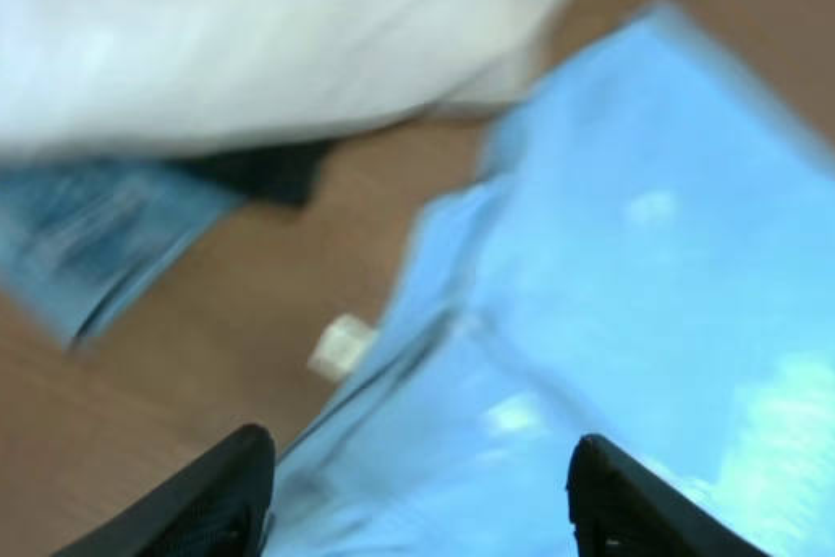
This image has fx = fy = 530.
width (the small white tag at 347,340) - 24 millimeters
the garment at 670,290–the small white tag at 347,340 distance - 186 millimeters
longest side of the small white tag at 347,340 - 36 millimeters
